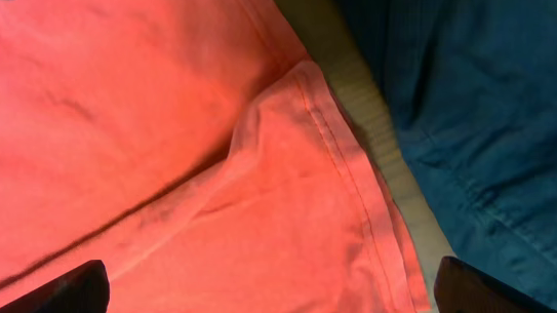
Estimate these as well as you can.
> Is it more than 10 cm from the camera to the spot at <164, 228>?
Yep
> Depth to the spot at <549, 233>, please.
Approximately 17.7 cm
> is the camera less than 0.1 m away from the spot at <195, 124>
Nope
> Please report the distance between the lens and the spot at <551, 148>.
Approximately 17.7 cm
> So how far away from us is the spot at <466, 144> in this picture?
Approximately 18.4 cm
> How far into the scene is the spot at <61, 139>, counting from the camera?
Approximately 23.0 cm
